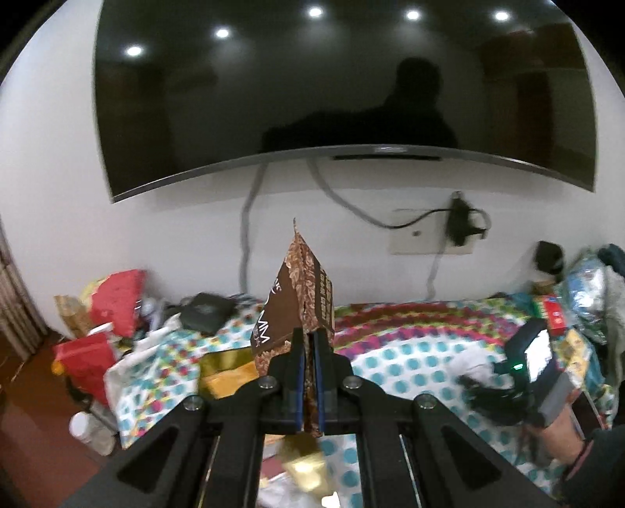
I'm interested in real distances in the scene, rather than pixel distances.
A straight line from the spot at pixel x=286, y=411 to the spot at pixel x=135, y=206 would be 57.9 centimetres long.
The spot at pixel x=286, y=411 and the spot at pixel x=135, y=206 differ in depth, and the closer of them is the spot at pixel x=286, y=411.
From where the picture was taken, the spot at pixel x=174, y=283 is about 54.5 centimetres away.
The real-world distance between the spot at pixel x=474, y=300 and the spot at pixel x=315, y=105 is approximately 50.2 centimetres.
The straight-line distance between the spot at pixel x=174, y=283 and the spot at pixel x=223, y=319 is 19.5 centimetres.
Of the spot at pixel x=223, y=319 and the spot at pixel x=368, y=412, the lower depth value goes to the spot at pixel x=368, y=412.
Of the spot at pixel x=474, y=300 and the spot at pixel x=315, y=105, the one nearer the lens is the spot at pixel x=315, y=105.
